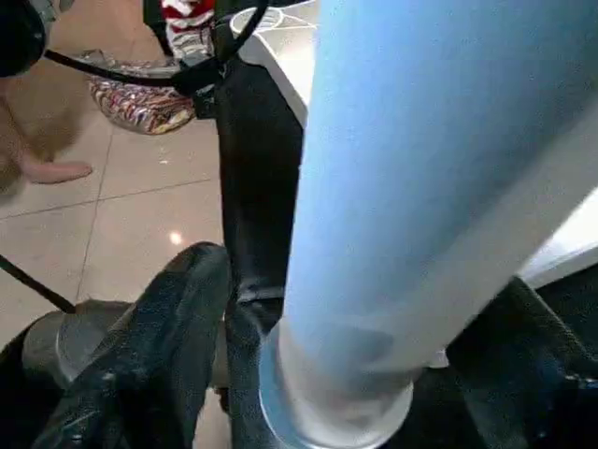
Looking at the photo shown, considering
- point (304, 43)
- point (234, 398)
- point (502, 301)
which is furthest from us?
point (304, 43)

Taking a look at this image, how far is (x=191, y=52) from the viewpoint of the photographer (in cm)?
133.7

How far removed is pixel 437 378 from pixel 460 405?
1.6 cm

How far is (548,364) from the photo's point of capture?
59 mm

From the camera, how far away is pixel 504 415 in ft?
0.22

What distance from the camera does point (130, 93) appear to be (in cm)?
144.9

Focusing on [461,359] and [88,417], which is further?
[461,359]

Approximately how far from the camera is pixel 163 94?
142.6 cm

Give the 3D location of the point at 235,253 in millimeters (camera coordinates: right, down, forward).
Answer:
(-39, 21, 252)

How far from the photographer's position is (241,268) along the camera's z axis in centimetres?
24.4

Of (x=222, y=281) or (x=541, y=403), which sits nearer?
(x=541, y=403)

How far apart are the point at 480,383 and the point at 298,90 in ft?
0.86

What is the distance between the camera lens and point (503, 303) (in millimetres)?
72

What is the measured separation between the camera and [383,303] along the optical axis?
63 mm

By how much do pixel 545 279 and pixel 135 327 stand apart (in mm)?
209

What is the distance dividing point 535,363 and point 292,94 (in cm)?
27.3

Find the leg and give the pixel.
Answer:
(411, 205)

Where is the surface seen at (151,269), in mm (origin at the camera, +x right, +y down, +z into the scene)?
(-402, 135, 1054)
